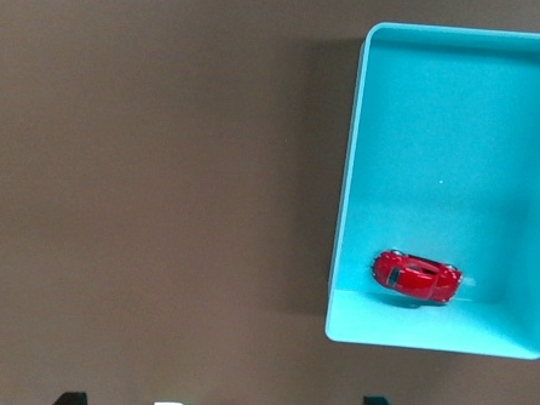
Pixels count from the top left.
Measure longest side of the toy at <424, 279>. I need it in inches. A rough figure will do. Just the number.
4
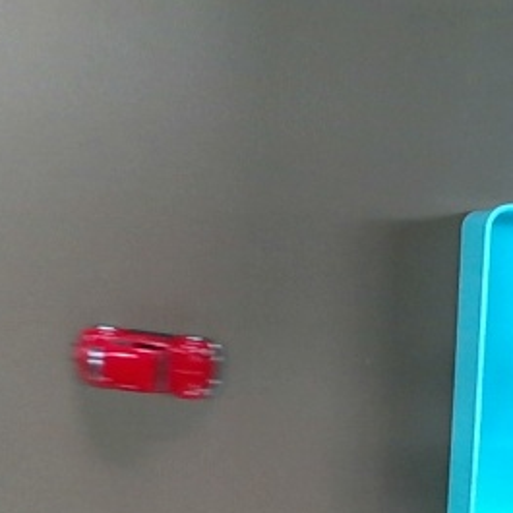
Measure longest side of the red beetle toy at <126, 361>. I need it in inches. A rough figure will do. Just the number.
4
